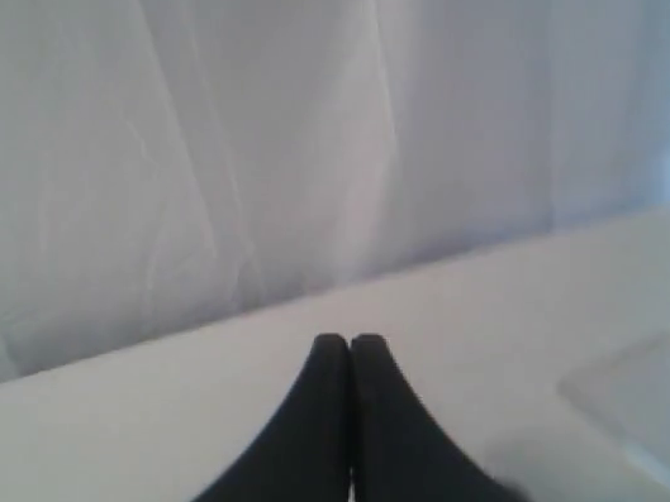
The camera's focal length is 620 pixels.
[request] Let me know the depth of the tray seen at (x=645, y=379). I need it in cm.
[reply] I'd say 65.6 centimeters.
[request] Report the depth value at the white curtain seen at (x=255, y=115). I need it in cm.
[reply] Close to 68.1 centimeters.
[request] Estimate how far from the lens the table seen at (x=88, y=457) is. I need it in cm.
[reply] 63.4 centimeters or so.
